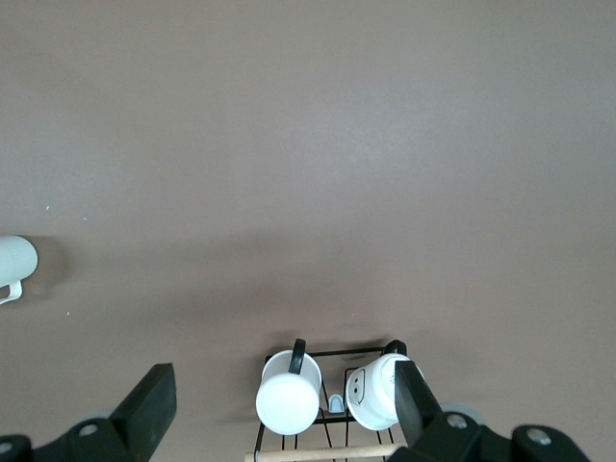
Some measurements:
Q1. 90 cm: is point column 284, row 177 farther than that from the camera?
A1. No.

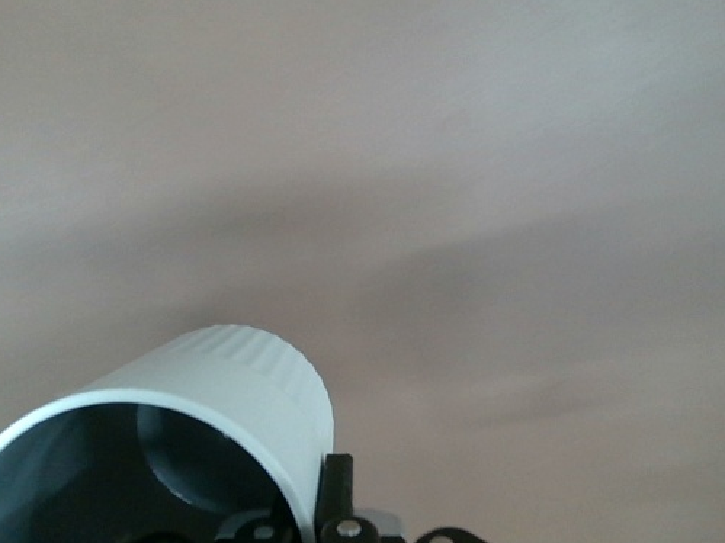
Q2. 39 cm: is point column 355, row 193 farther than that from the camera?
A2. No.

